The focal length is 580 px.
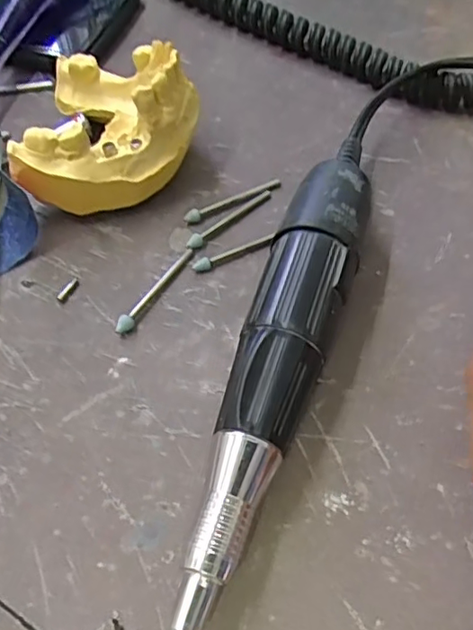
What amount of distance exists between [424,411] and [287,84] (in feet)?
0.55

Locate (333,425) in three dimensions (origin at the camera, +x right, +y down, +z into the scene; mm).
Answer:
(29, 34, 171)

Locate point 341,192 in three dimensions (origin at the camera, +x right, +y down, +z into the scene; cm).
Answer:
(3.4, -3.8, 18.9)

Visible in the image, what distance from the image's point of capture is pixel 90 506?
0.16 meters

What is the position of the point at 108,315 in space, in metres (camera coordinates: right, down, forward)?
(-0.042, 0.001, 0.195)

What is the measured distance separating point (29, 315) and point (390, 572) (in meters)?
0.14

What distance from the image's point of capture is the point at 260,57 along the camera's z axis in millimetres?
288

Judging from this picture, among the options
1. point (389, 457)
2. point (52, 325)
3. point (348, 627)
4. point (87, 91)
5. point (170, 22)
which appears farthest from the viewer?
point (170, 22)

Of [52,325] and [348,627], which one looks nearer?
[348,627]

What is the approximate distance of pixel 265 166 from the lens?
241mm

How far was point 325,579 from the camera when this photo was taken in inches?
5.62

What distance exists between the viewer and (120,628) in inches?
5.33

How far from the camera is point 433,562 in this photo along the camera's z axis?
0.15m

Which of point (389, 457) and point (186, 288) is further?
point (186, 288)

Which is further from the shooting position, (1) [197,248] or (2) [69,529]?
(1) [197,248]

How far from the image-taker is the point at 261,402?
149mm

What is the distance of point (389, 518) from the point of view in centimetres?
15.3

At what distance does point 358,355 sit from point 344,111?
0.409 ft

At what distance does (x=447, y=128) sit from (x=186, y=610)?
0.730 ft

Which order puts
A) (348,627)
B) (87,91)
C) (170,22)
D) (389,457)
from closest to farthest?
1. (348,627)
2. (389,457)
3. (87,91)
4. (170,22)

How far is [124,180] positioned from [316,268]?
7.9 cm

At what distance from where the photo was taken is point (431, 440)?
0.17m

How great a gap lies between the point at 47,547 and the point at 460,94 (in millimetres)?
240
